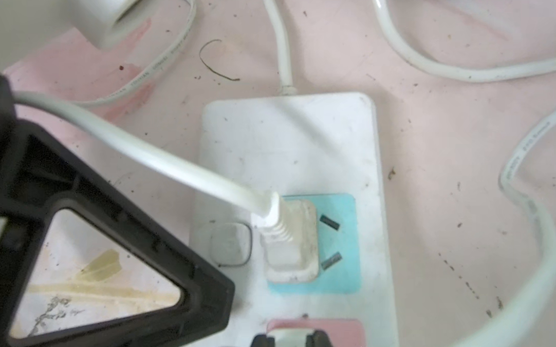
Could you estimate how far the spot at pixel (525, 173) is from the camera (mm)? About 159 mm
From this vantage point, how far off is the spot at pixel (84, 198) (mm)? About 97 mm
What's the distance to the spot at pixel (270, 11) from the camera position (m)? About 0.198 m
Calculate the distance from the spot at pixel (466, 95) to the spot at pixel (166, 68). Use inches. About 6.4 in
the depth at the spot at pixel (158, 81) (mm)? About 197 mm
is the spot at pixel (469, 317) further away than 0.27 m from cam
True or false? False
